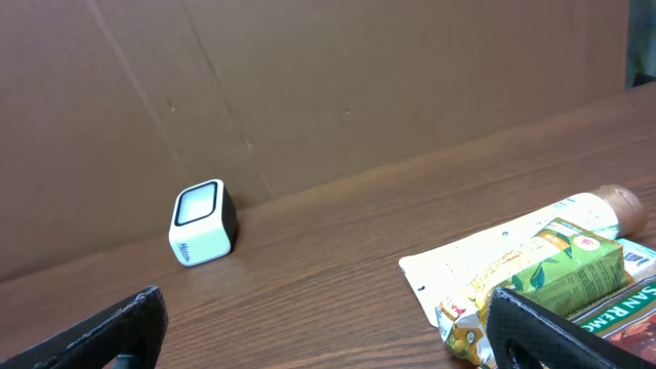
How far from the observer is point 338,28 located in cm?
54.3

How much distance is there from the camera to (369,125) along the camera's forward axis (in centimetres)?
60.9

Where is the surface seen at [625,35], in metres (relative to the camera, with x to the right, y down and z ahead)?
(0.492, -0.242, 0.540)

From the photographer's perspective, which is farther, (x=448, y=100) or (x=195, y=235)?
(x=448, y=100)

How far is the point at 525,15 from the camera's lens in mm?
531

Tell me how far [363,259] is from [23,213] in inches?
29.64

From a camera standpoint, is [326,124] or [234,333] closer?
[234,333]

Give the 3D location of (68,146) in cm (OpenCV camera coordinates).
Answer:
(-49.6, -7.2, 63.6)

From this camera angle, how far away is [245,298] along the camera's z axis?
1.350 feet

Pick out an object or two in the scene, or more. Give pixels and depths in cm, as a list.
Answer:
- pouch (494,264): 23.2 cm
- brown cardboard wall (306,92): 58.8 cm

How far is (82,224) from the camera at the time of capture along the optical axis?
71.1 centimetres

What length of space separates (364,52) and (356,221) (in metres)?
0.286

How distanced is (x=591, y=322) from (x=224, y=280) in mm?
404

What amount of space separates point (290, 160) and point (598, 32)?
56.0 centimetres

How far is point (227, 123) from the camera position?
613mm

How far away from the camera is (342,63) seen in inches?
22.26

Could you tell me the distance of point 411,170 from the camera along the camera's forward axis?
57.2 centimetres
